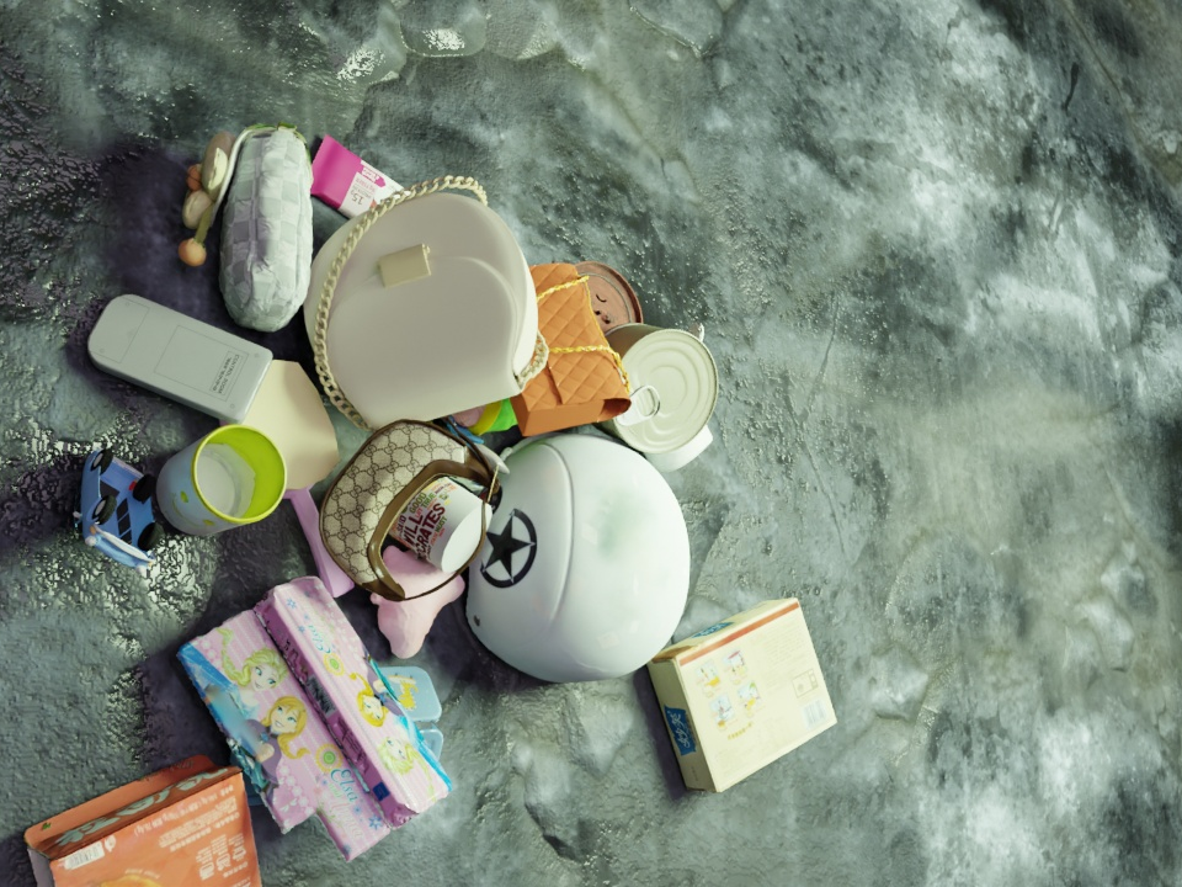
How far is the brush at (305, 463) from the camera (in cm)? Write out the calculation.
Opposite edges: (254, 394), (353, 587)
Real size across the line of sight ≈ 19.9 cm
Apparent size = √((353 - 254)² + (587 - 394)²) = 217 px
Focal length ≈ 1130 px
Depth = focal length × real size / apparent size = 1130 × 19.9 / 217 = 103.6 cm
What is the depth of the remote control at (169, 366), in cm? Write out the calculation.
Opposite edges: (95, 323), (257, 391)
Real size across the line of sight ≈ 15.5 cm
Apparent size = √((257 - 95)² + (391 - 323)²) = 176 px
Depth = focal length × real size / apparent size = 1130 × 15.5 / 176 = 99.5 cm
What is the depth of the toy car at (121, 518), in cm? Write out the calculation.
Opposite edges: (110, 449), (110, 559)
Real size across the line of sight ≈ 8.8 cm
Apparent size = 559 - 449 = 110 px
Depth = focal length × real size / apparent size = 1130 × 8.8 / 110 = 90.4 cm
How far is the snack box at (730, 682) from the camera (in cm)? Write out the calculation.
Opposite edges: (664, 724), (822, 671)
Real size across the line of sight ≈ 18.7 cm
Apparent size = √((822 - 664)² + (724 - 671)²) = 167 px
Depth = focal length × real size / apparent size = 1130 × 18.7 / 167 = 126.5 cm
